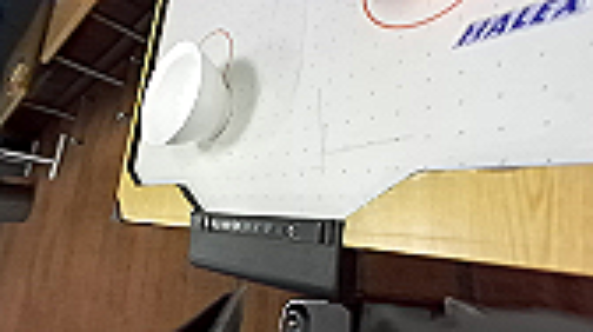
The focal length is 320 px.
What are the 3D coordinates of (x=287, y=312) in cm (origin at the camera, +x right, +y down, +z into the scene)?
(-2.3, 41.3, 89.8)

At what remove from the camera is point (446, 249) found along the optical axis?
0.217 m

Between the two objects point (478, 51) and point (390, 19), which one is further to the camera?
point (390, 19)

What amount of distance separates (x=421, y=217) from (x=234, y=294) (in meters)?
0.166

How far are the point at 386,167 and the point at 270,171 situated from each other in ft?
0.482

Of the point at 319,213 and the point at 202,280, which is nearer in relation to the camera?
the point at 319,213

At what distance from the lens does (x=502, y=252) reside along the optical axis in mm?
196

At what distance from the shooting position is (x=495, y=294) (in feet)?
2.707

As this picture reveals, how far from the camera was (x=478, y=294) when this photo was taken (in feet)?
2.793

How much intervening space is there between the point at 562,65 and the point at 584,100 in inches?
1.13

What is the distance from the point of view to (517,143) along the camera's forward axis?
0.219m

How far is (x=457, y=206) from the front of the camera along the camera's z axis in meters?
0.220

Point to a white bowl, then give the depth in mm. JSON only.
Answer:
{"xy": [185, 97], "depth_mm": 493}

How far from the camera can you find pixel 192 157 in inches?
19.29

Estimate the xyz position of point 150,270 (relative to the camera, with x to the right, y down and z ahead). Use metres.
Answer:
(-0.861, 0.617, 1.888)

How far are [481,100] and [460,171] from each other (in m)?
0.060

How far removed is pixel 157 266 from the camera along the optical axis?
72.73 inches

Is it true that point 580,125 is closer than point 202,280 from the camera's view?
Yes
